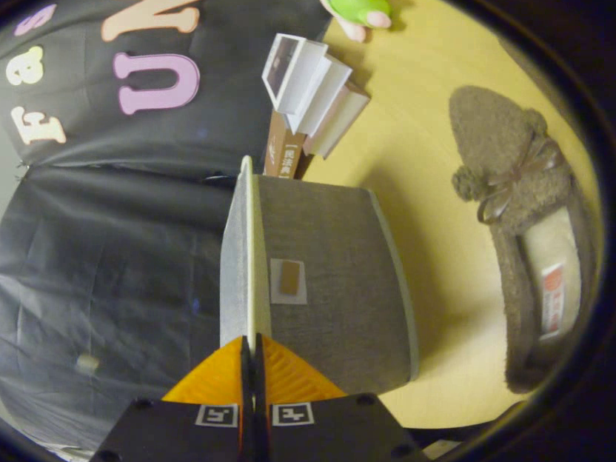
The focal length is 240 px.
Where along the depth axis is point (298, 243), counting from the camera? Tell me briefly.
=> Maybe 211 millimetres.
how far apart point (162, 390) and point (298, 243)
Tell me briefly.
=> It's about 771 millimetres.
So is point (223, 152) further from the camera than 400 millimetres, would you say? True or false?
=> true
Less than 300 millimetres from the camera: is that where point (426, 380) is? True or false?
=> true
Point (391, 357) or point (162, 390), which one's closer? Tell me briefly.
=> It looks like point (391, 357) is nearer.
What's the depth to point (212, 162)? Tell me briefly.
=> Roughly 955 millimetres.
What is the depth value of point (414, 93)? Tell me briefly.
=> 239 millimetres, roughly.
